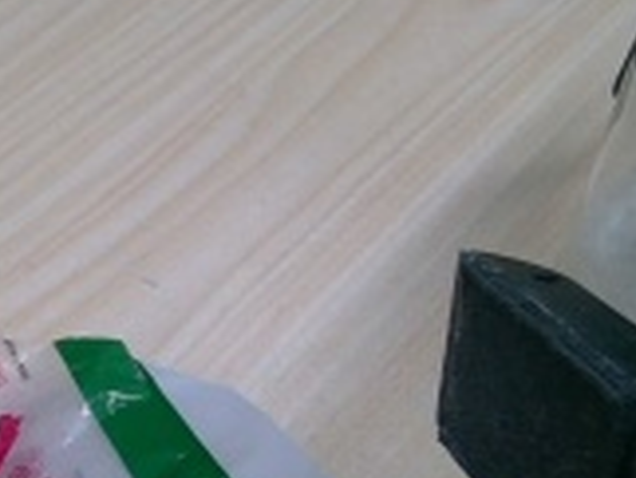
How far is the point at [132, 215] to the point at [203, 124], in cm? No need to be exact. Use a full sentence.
The point at [132, 215] and the point at [203, 124] sit about 4 cm from each other.
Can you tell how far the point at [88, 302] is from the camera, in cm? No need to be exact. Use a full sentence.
The camera is separated from the point at [88, 302] by 20 cm.
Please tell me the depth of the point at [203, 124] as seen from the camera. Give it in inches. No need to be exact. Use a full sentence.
The point at [203, 124] sits 9 in from the camera.
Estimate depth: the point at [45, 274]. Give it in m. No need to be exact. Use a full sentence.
Measured from the camera, the point at [45, 274] is 0.20 m away.
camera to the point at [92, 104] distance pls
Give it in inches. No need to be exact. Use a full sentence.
The estimated depth of the point at [92, 104] from the camera is 10 in.
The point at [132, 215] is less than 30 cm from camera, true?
Yes
